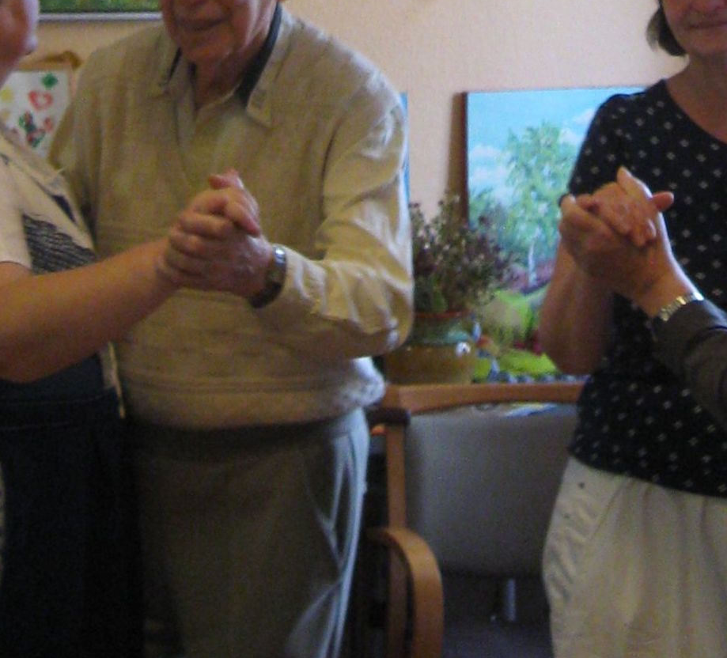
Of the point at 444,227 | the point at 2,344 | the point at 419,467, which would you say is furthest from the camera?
the point at 444,227

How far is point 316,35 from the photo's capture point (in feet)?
7.28

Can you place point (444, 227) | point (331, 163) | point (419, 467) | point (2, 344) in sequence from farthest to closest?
point (444, 227)
point (419, 467)
point (331, 163)
point (2, 344)

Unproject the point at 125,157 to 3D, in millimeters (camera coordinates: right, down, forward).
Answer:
(-285, -205, 2200)

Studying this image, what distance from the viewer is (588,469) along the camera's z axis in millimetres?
2069

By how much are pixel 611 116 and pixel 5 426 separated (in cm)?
77

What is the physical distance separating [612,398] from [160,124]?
0.63 metres

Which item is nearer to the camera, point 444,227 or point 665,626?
point 665,626

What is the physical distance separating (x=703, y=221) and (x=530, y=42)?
1.97 metres

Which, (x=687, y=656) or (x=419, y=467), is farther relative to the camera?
(x=419, y=467)

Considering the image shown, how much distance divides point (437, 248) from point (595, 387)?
1.48m

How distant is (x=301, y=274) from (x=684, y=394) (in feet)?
1.44

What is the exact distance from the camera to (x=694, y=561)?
6.53 feet

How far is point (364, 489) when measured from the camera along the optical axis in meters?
2.37

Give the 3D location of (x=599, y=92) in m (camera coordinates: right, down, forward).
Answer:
(0.52, -0.52, 4.01)

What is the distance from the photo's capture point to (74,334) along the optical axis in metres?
1.79

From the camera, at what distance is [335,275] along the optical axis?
6.59 ft

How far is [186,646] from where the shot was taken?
220 cm

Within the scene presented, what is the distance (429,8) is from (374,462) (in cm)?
102

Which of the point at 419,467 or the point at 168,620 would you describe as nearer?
the point at 168,620

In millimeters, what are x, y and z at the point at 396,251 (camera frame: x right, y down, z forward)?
(38, -90, 2112)

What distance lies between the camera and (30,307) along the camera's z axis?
1767 millimetres

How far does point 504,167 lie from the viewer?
3.90 m
